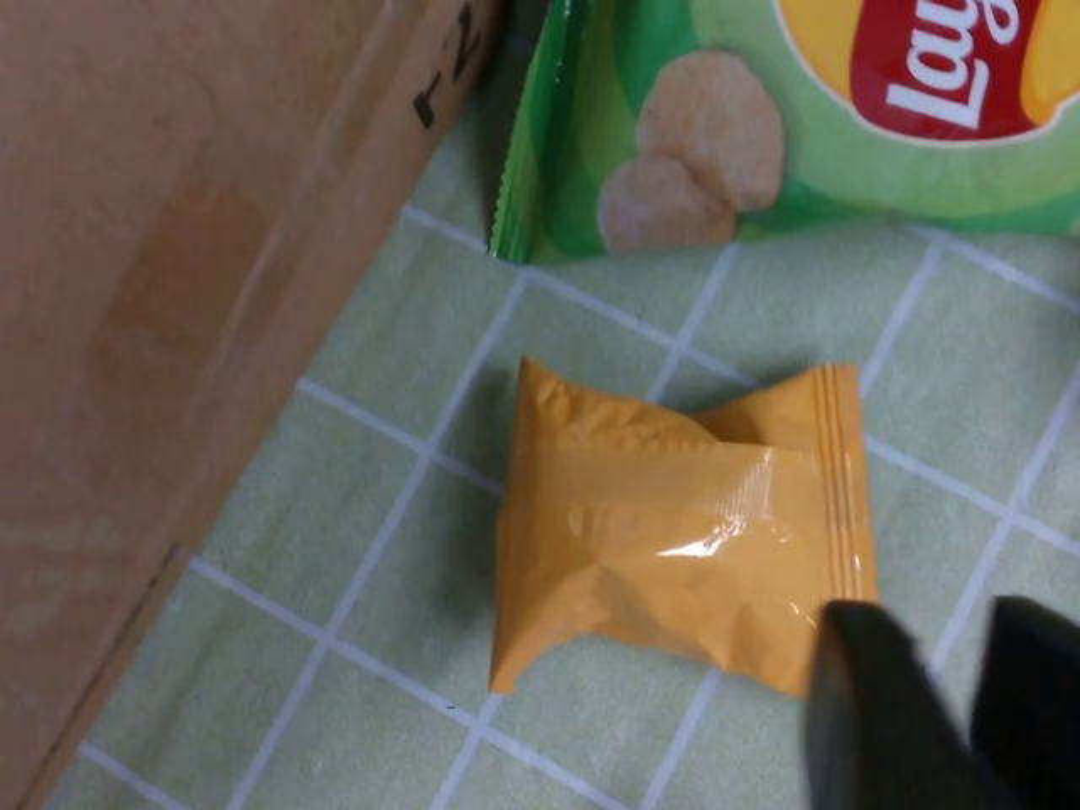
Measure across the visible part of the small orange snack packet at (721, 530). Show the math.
Real span ~ 8.0 cm
Edge pixels: (499, 525), (872, 534)
Span in the image = sqrt((872 - 499)**2 + (534 - 525)**2) = 373 px
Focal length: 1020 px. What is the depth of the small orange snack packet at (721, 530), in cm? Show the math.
Depth = focal length * real span / span in the image = 1020 * 8.0 / 373 = 21.9 cm
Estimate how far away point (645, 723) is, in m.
0.234
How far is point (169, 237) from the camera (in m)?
0.150
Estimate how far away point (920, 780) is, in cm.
7.6
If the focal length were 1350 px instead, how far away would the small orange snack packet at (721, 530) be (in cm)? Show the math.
Depth = focal length * real span / span in the image = 1350 * 8.0 / 373 = 29.0 cm
